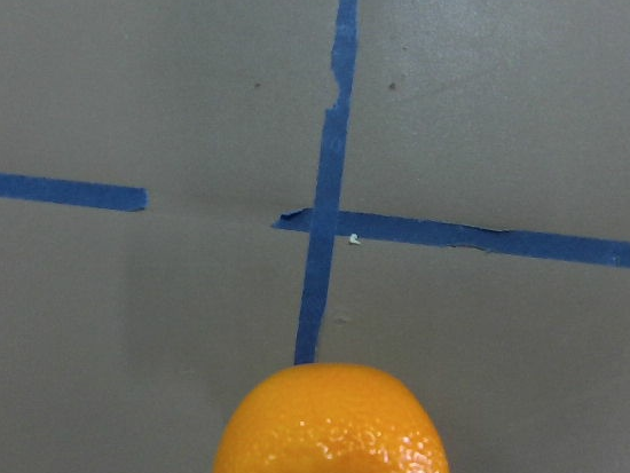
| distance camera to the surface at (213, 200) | 21.4 centimetres. |
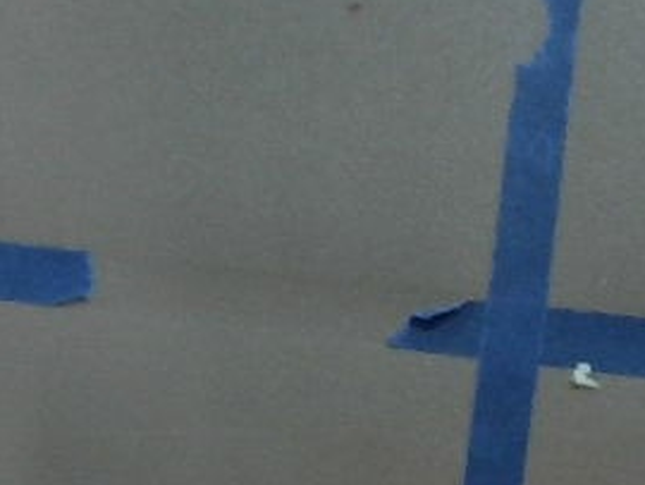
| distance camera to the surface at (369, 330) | 18.6 centimetres. |
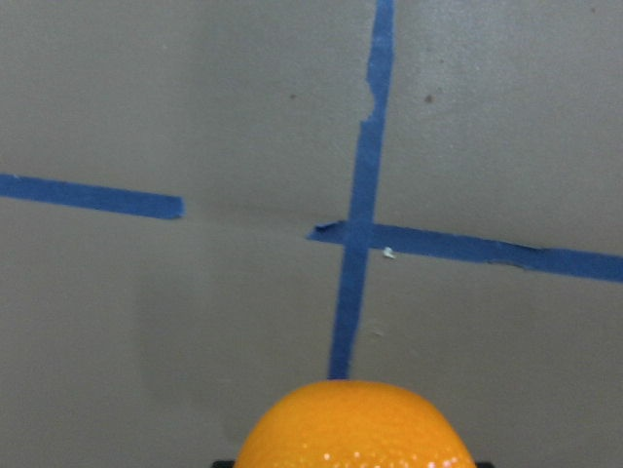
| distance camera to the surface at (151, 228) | 18.7 centimetres. |
